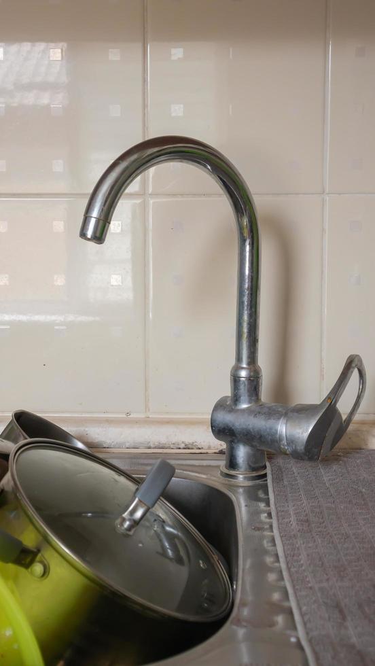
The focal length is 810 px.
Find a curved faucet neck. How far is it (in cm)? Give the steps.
Position in the image: (244, 236)
Endpoints: (140, 144), (259, 399)
Size in the image = √((259 − 140)² + (399 − 144)²) = 281 px
True size ≈ 27.7 cm
Depth = focal length × true size ÷ size in the image = 810 × 27.7 ÷ 281 = 79.8 cm
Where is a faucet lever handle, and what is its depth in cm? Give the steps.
Position in the image: (321, 418)
Endpoints: (291, 454), (363, 366)
Size in the image = √((363 − 291)² + (454 − 366)²) = 114 px
True size ≈ 11.0 cm
Depth = focal length × true size ÷ size in the image = 810 × 11.0 ÷ 114 = 78.2 cm
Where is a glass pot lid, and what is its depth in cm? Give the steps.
Position in the image: (114, 554)
Endpoints: (14, 454), (226, 611)
Size in the image = √((226 − 14)² + (611 − 454)²) = 264 px
True size ≈ 21.0 cm
Depth = focal length × true size ÷ size in the image = 810 × 21.0 ÷ 264 = 64.4 cm
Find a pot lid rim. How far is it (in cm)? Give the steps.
Position in the image: (90, 570)
Endpoints: (9, 460), (223, 617)
Size in the image = √((223 − 9)² + (617 − 460)²) = 265 px
True size ≈ 19.4 cm
Depth = focal length × true size ÷ size in the image = 810 × 19.4 ÷ 265 = 59.3 cm
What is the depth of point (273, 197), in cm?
93.5
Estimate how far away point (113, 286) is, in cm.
95.3
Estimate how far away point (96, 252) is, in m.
0.948
